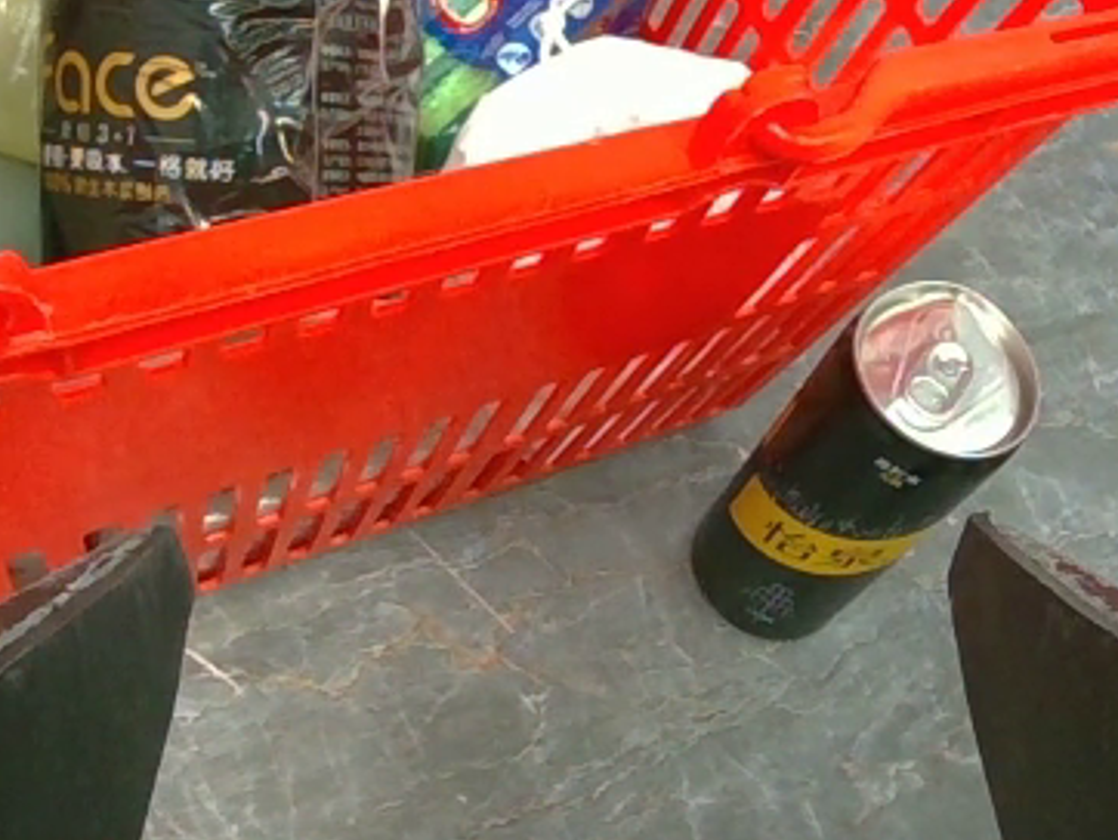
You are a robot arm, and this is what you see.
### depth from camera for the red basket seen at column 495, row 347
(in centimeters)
It's about 31.9 cm away.

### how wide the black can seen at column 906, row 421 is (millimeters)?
Maybe 52 mm.

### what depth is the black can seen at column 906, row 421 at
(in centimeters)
It's about 34.5 cm away.

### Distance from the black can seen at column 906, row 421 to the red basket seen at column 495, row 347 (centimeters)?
Somewhere around 10.9 cm.

